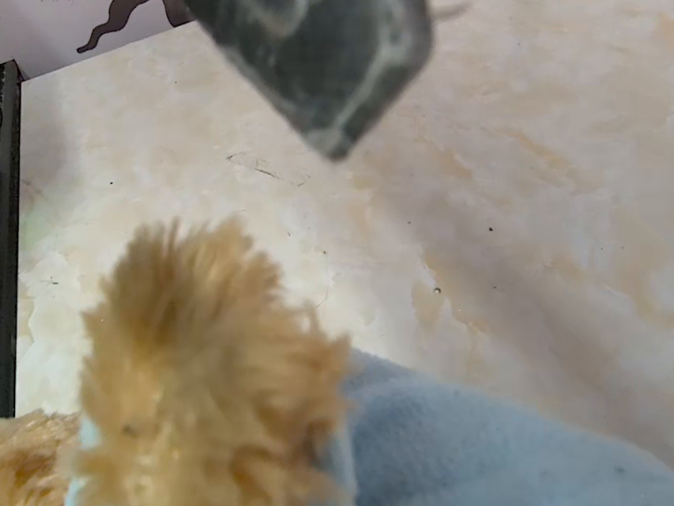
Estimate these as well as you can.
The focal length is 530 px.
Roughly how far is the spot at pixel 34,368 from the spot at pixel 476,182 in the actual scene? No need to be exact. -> 11 in
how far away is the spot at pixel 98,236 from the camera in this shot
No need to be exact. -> 14 in
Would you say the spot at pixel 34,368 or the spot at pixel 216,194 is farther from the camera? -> The spot at pixel 216,194
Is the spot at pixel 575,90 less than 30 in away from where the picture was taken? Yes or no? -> Yes
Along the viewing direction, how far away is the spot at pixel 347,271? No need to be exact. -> 12 in
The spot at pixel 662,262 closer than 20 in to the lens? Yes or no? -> Yes
